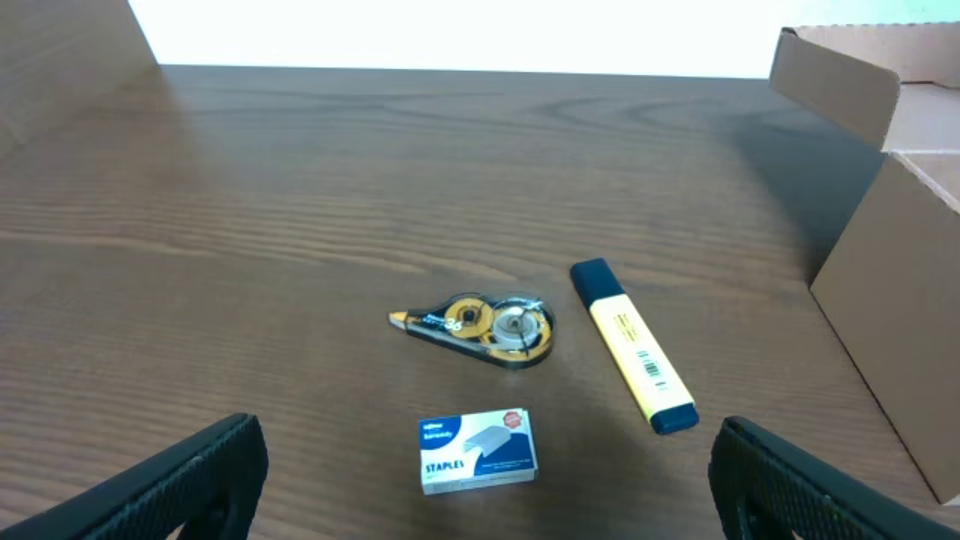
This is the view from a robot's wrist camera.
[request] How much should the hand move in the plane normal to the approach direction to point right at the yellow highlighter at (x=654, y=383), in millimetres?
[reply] 87 mm right and 87 mm down
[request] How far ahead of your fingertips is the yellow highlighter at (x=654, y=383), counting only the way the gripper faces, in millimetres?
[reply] 125 mm
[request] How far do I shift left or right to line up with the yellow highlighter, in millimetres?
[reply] 87 mm right
